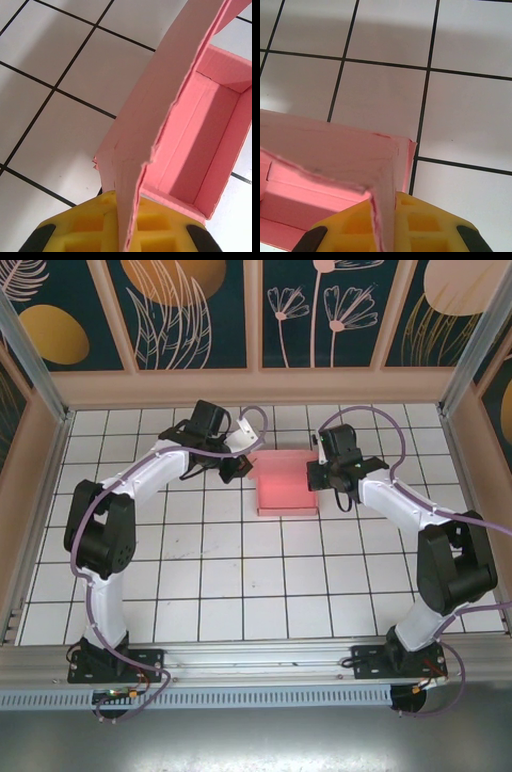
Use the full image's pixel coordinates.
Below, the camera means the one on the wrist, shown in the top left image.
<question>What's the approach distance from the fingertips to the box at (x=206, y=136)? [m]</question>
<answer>0.127 meters</answer>
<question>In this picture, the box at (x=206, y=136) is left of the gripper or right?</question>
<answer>right</answer>
